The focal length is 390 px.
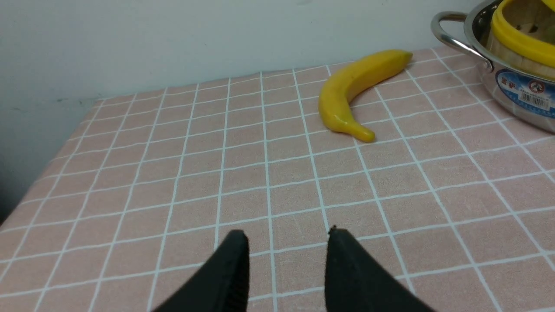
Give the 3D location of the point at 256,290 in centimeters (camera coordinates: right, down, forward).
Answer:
(-1.6, 9.3, 28.3)

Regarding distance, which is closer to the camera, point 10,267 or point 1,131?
point 10,267

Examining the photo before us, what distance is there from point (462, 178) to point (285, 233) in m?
0.16

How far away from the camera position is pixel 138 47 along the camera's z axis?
549mm

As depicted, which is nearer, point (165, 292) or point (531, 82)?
point (165, 292)

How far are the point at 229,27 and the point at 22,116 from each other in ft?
1.19

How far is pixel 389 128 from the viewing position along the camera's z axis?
0.41m

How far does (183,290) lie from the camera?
0.267 ft

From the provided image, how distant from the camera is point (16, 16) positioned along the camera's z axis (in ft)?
1.70

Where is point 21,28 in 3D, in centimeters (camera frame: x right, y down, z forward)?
(-34.6, -17.8, 52.8)

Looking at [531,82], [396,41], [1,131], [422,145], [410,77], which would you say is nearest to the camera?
[531,82]

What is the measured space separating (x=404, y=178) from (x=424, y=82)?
0.593 feet

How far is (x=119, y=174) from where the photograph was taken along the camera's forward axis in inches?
16.65

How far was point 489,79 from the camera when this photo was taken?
15.16 inches

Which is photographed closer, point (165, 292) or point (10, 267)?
point (165, 292)

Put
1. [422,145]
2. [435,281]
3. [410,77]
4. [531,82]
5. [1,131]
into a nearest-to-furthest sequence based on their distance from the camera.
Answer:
[435,281]
[531,82]
[422,145]
[410,77]
[1,131]

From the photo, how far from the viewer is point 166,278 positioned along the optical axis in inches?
11.97

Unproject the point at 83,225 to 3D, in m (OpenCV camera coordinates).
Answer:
(-0.183, 0.060, 0.367)

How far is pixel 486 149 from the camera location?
1.193 feet

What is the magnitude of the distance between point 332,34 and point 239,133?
0.21m

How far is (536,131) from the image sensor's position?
1.221ft

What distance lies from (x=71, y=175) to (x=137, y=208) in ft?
0.39

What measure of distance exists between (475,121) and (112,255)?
366mm
